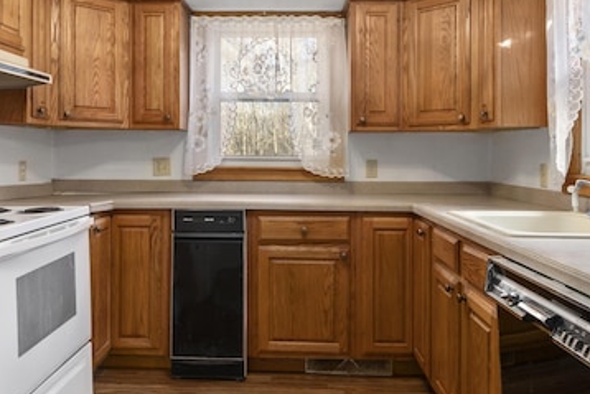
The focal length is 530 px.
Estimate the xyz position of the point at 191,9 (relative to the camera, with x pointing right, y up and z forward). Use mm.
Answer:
(-633, 1148, 3198)

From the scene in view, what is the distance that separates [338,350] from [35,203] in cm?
172

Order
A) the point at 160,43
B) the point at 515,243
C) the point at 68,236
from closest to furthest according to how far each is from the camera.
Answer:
the point at 515,243 → the point at 68,236 → the point at 160,43

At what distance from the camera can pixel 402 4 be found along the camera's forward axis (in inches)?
118

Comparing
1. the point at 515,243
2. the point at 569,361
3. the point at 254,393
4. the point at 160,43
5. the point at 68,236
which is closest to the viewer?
the point at 569,361

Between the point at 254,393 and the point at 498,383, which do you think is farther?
the point at 254,393

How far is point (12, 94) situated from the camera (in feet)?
8.31

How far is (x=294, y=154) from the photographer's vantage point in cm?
332

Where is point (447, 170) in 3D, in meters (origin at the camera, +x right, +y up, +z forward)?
(0.95, 0.16, 3.33)

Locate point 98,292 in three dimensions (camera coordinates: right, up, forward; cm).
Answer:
(-98, -47, 257)

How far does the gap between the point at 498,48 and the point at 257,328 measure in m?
1.83

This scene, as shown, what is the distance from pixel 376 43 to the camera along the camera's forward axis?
2993 millimetres

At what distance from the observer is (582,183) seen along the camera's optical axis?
1.99 meters

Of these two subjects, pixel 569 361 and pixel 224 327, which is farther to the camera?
pixel 224 327

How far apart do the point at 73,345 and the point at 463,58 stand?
2334 millimetres

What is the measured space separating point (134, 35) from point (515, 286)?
2.47 m

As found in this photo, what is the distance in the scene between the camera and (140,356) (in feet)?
9.08

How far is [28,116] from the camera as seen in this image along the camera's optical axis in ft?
8.33

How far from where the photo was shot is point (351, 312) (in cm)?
272

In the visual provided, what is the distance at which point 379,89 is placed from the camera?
301 cm

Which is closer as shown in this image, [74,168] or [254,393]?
[254,393]

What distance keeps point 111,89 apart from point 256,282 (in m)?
1.35

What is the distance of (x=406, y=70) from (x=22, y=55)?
1.99m
